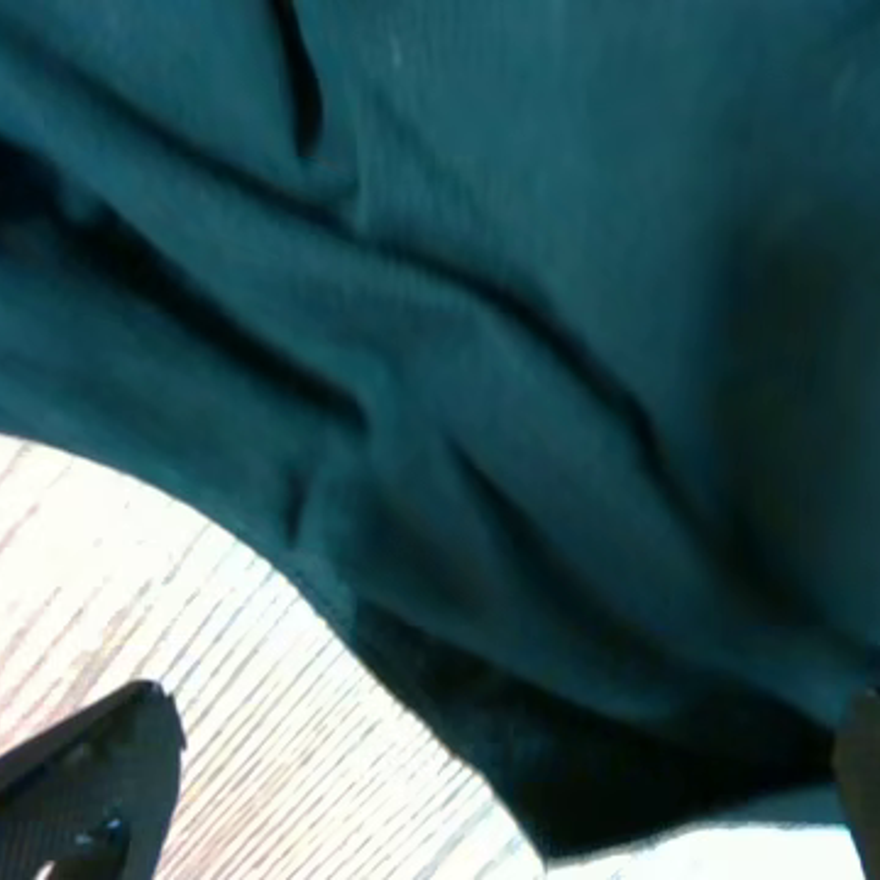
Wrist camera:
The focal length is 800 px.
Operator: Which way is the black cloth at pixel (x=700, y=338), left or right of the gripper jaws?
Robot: right
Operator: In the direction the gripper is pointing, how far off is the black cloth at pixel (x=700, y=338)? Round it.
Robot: 7 centimeters forward.
